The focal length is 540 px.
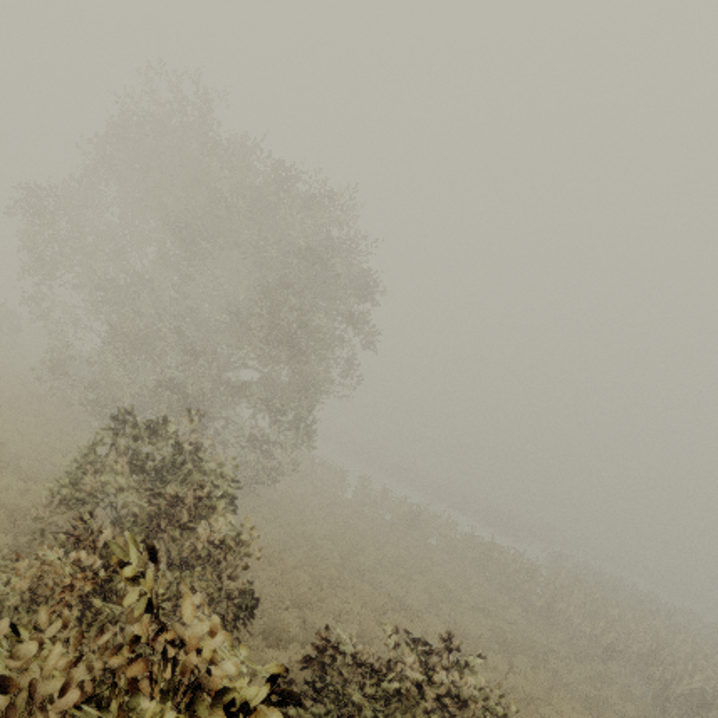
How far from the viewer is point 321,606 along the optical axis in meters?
13.3

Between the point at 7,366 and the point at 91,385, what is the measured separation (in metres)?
7.64

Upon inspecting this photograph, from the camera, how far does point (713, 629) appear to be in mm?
32459

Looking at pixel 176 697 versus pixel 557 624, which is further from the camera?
pixel 557 624

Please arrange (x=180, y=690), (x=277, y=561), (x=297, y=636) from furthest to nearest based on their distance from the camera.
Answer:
1. (x=277, y=561)
2. (x=297, y=636)
3. (x=180, y=690)

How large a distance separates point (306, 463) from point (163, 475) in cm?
2399

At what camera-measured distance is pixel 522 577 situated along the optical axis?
23766 millimetres

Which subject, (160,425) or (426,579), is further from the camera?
(426,579)

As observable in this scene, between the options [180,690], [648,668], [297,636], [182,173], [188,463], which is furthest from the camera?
[182,173]

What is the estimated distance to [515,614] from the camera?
19.1m

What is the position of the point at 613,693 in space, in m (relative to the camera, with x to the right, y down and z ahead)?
(6.96, 9.32, 14.93)

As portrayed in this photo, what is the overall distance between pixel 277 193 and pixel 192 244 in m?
3.46

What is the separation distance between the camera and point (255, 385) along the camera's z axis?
19.7 metres

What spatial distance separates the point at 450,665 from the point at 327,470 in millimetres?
24626

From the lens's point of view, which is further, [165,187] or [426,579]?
[165,187]

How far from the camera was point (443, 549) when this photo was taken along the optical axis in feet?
89.5

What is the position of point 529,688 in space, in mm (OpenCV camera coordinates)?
(4049, 7968, 12739)

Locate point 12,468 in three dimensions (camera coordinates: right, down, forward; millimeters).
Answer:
(-8902, 2803, 12544)

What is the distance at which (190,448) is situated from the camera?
8359 mm

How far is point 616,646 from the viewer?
1979 centimetres
